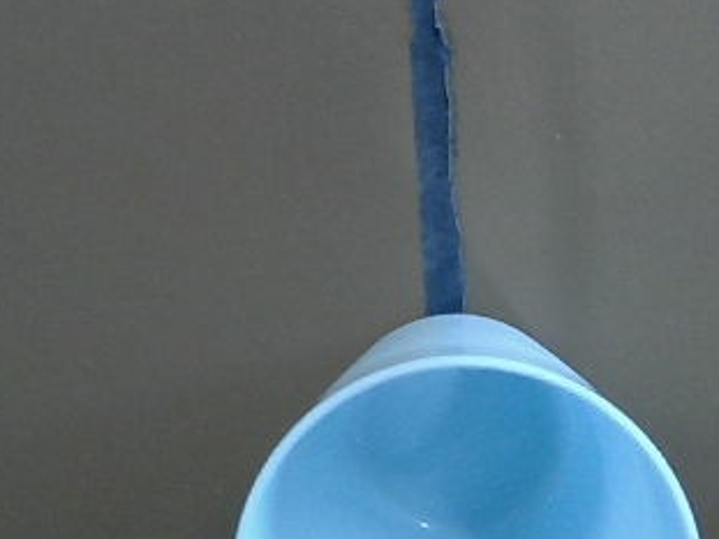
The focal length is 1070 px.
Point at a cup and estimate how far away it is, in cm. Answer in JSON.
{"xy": [463, 466], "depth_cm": 25.2}
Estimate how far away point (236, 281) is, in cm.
25.5
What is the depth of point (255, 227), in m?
0.254
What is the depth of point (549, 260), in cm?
25.2
